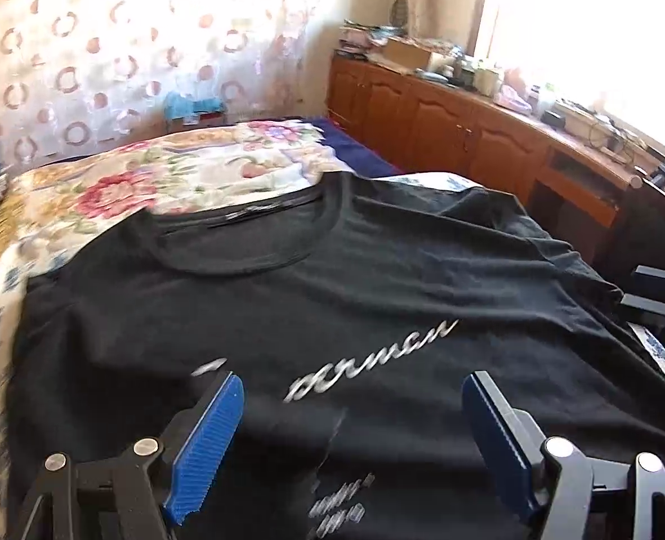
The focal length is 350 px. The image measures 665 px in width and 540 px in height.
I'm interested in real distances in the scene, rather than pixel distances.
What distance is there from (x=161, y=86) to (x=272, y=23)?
0.654 meters

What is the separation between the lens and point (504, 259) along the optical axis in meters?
0.277

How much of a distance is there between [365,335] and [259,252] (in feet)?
0.320

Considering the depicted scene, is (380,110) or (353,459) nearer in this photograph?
(353,459)

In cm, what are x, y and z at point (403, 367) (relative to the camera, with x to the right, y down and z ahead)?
(3.9, 5.4, 18.5)

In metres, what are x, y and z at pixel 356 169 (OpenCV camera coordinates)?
(0.069, -0.296, 0.996)

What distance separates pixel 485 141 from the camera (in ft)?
3.944

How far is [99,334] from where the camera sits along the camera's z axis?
0.534 feet

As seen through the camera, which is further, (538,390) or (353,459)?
(538,390)

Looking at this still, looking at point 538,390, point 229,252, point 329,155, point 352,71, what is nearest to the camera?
point 538,390

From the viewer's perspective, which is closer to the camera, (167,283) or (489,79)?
(167,283)

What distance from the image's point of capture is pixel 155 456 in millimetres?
66

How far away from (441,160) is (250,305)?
1.418 metres

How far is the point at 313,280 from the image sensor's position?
0.752 feet

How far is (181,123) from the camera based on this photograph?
147.1cm

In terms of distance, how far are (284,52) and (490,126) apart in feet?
3.845

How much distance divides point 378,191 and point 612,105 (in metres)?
1.499

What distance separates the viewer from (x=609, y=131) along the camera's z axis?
0.960 m

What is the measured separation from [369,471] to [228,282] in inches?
5.64

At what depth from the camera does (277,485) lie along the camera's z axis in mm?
126

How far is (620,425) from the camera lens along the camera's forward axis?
5.82 inches

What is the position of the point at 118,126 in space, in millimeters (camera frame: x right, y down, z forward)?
(-1085, -732, 1406)

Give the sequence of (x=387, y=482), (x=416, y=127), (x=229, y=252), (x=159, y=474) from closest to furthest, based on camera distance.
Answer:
(x=159, y=474), (x=387, y=482), (x=229, y=252), (x=416, y=127)
